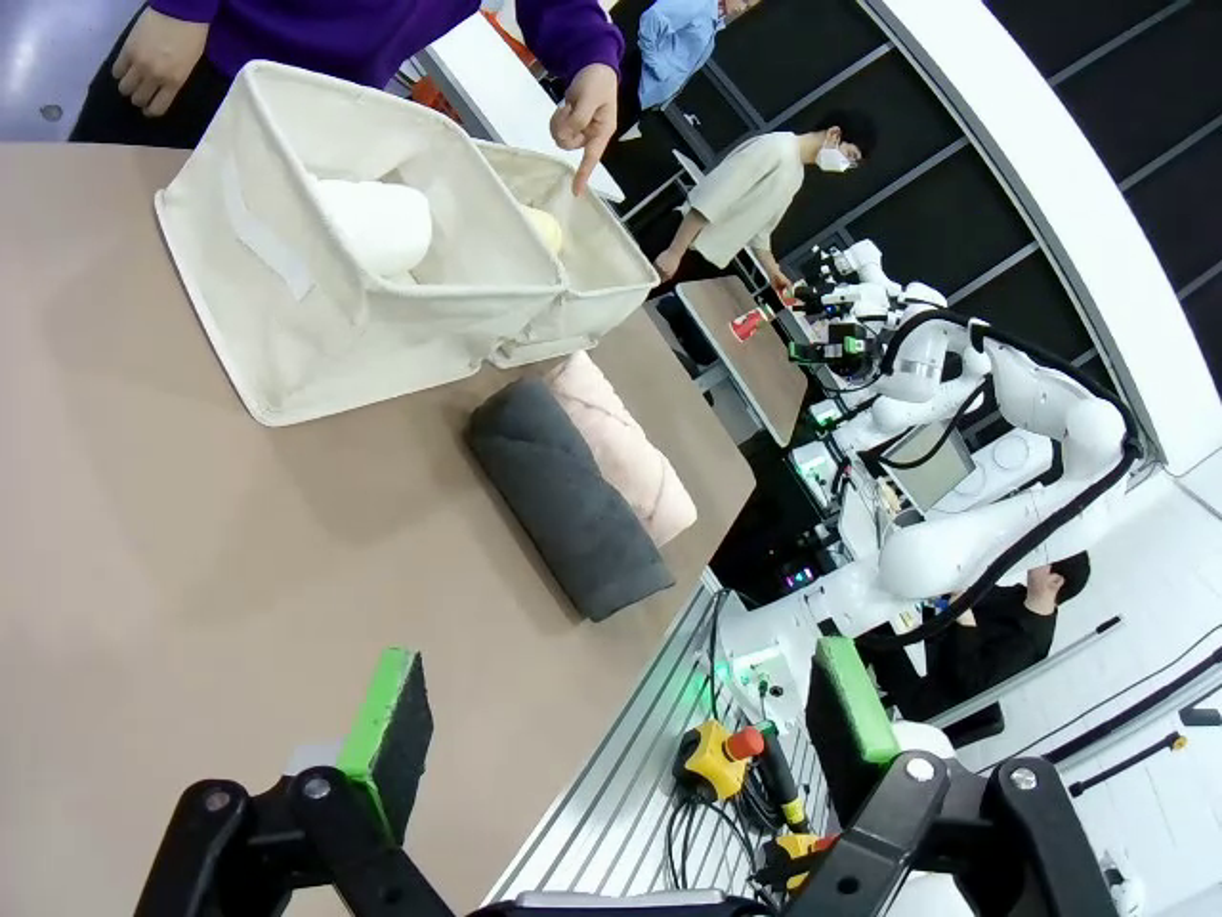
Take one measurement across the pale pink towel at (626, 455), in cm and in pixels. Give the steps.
Physical size ≈ 20.8 cm
Edge pixels: (559, 367), (682, 530)
Apparent size = √((682 - 559)² + (530 - 367)²) = 204 px
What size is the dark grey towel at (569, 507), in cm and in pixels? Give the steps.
Physical size ≈ 20.3 cm
Edge pixels: (495, 396), (633, 603)
Apparent size = √((633 - 495)² + (603 - 396)²) = 249 px
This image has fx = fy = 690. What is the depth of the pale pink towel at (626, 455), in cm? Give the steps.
Depth = focal length × physical size / apparent size = 690 × 20.8 / 204 = 70.4 cm
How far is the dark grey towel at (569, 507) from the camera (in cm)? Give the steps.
Depth = focal length × physical size / apparent size = 690 × 20.3 / 249 = 56.3 cm
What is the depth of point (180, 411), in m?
0.367
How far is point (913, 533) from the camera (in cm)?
91.8
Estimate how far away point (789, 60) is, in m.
3.990
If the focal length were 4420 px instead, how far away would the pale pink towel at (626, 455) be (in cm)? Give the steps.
Depth = focal length × physical size / apparent size = 4420 × 20.8 / 204 = 450.7 cm
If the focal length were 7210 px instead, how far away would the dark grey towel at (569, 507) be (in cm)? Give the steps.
Depth = focal length × physical size / apparent size = 7210 × 20.3 / 249 = 587.8 cm
